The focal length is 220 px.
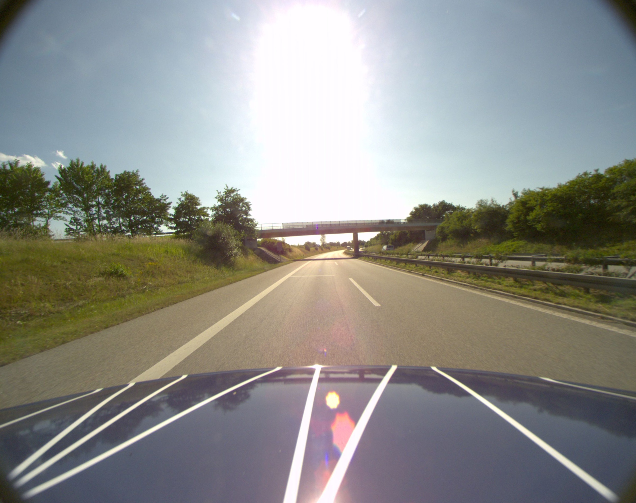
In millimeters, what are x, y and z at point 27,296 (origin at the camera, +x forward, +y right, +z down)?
(7150, -9333, 1363)

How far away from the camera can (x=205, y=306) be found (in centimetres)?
702

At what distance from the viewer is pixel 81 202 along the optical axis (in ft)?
96.3

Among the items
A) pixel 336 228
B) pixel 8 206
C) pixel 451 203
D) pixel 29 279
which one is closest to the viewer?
pixel 29 279

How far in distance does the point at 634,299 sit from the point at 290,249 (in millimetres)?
56983

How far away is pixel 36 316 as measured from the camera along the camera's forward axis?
21.7 feet

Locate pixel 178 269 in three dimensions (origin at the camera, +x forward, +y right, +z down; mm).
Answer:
(15181, -9602, 1076)

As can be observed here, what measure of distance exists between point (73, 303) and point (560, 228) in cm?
3639

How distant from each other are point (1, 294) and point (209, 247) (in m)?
18.3

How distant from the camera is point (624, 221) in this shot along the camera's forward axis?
18406mm

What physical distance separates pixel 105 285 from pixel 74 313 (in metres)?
2.52

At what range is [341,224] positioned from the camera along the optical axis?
47054 millimetres

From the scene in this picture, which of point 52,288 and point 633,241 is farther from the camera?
point 633,241

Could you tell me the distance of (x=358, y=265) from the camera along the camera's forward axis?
21.7 meters

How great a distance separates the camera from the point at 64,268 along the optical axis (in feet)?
30.8

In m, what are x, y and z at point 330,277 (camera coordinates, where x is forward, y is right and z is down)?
(13.46, 0.65, 1.41)

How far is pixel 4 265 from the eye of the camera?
7.88m

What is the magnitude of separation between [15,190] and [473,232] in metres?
63.0

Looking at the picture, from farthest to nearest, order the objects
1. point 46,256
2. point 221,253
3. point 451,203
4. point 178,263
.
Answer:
point 451,203 > point 221,253 > point 178,263 > point 46,256

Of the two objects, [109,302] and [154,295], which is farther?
[154,295]

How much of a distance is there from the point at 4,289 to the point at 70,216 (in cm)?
3340

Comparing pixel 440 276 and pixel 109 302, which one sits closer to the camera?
pixel 109 302

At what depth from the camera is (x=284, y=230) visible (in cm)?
4247
